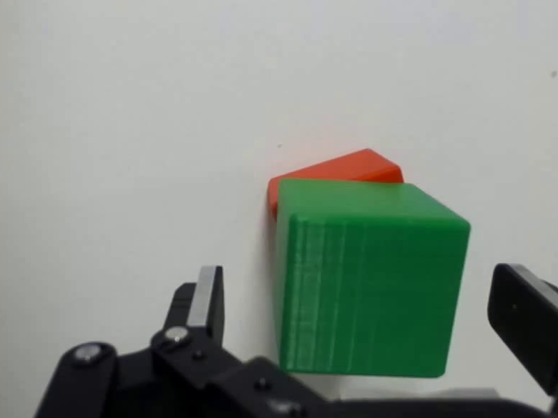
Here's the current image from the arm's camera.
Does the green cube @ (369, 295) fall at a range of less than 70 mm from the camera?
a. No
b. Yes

a.

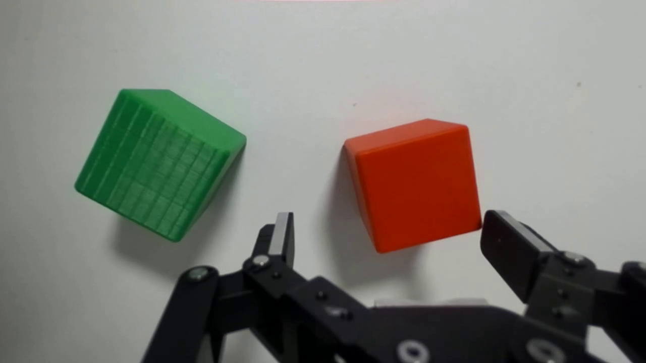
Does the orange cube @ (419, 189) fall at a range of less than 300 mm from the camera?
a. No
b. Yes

b.

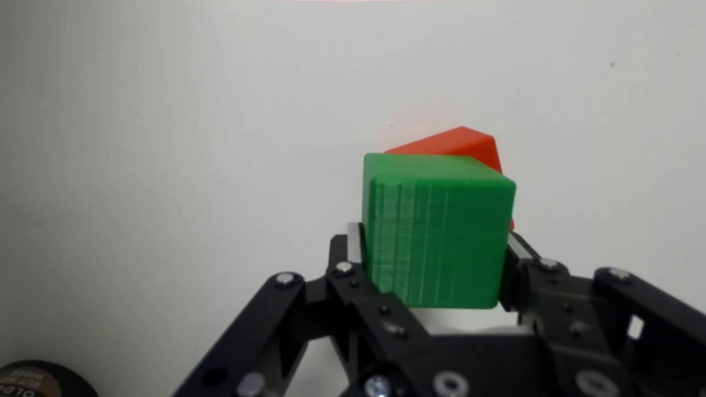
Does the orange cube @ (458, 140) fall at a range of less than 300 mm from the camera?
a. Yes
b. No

a.

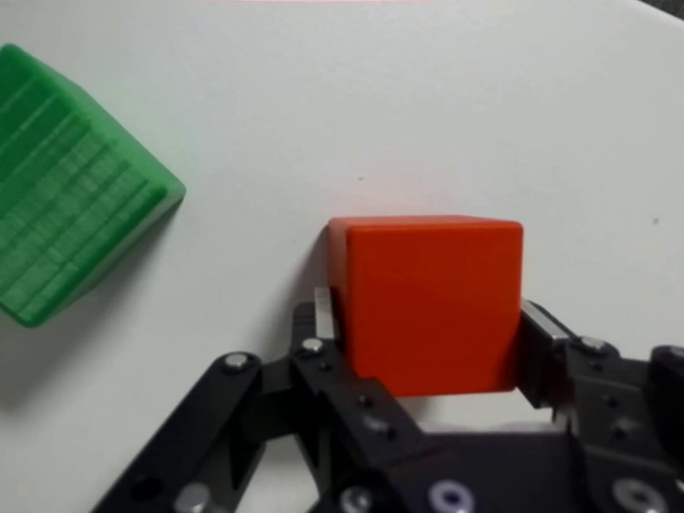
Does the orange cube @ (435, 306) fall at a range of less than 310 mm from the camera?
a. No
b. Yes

b.

